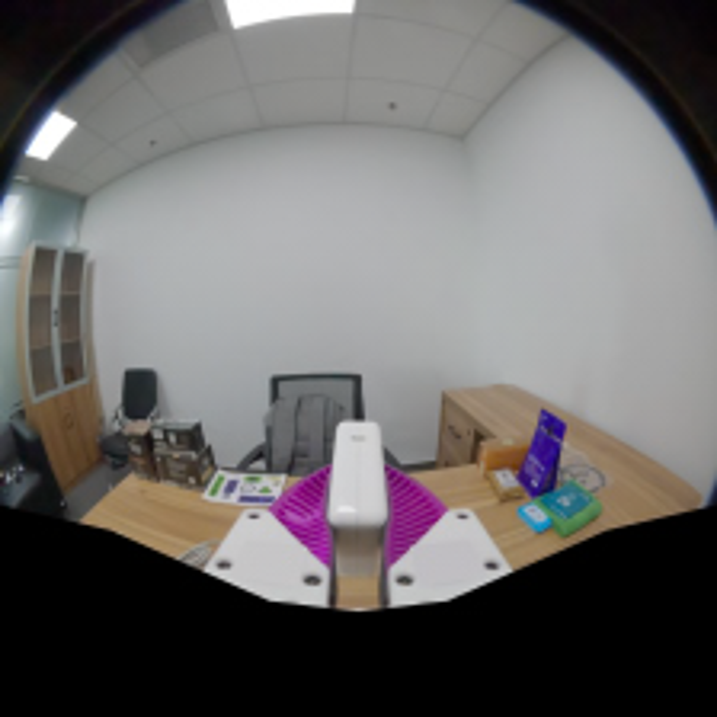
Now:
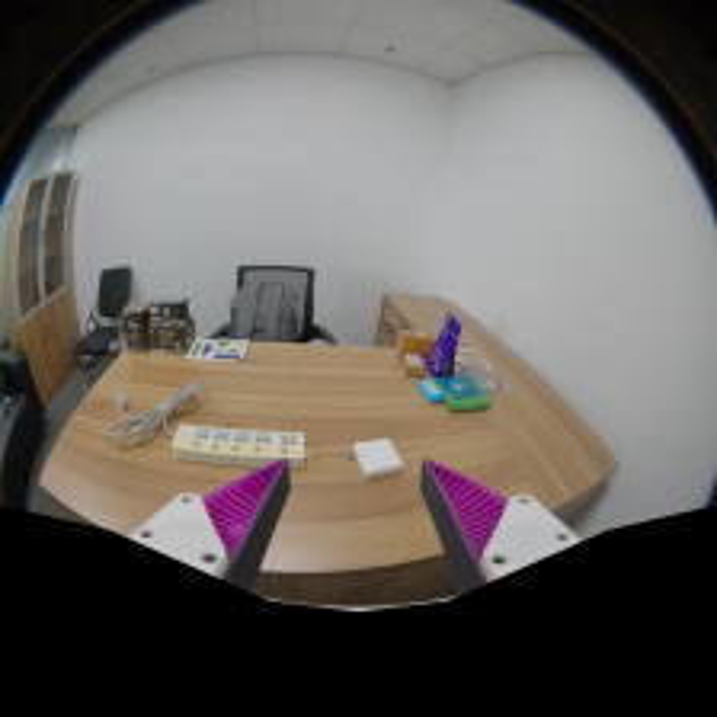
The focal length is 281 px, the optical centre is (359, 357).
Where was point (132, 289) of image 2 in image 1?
[159, 395]
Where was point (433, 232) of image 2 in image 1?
[481, 311]
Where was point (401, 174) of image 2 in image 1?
[437, 252]
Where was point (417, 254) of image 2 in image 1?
[469, 340]
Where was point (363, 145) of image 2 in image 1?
[391, 225]
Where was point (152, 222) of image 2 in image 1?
[174, 323]
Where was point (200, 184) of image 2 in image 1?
[221, 282]
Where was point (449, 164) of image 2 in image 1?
[483, 231]
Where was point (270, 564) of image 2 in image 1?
out of view
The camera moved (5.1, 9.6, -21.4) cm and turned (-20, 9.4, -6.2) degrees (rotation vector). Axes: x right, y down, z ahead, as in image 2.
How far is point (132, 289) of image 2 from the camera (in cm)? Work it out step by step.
Match in image 1: (159, 395)
Lens distortion: too large to triangulate
Estimated depth ~ 155.5 cm
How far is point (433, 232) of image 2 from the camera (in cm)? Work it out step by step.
Match in image 1: (481, 311)
Lens distortion: too large to triangulate
Estimated depth ~ 189.7 cm
